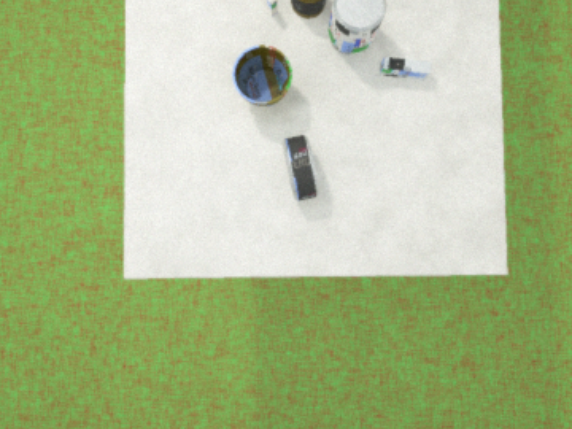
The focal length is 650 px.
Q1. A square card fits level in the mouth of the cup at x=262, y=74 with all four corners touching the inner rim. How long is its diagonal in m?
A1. 0.071m.

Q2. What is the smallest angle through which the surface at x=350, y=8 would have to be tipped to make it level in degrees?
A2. 0 deg.

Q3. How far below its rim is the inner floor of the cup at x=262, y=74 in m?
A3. 0.079m.

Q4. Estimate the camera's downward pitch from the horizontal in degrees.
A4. 89 deg.

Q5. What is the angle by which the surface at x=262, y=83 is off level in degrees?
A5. 0 deg.

